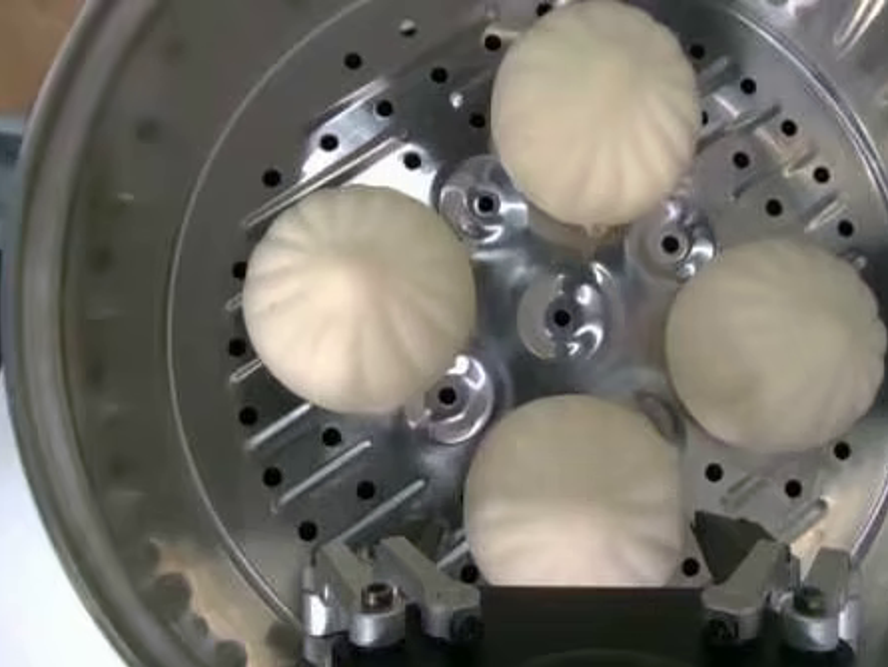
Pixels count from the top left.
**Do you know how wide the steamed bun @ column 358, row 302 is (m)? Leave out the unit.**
0.072

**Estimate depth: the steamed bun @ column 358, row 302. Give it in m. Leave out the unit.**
0.191

